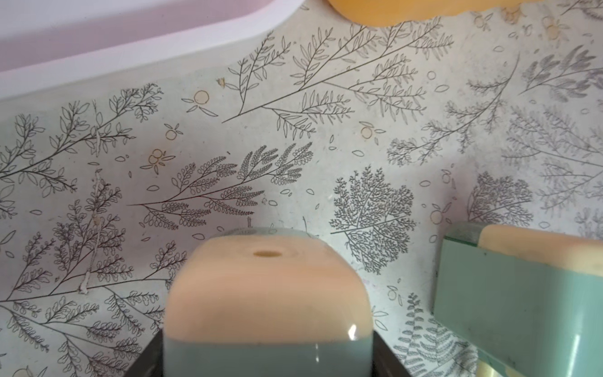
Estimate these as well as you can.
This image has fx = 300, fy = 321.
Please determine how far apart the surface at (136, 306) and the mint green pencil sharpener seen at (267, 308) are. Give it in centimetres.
12.7
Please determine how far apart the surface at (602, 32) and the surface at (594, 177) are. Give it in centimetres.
10.3
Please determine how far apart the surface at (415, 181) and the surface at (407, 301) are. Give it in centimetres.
7.2
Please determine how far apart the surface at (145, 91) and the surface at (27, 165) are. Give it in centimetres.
7.2
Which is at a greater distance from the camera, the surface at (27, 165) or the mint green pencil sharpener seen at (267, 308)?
surface at (27, 165)
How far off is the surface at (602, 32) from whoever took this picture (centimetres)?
24.5
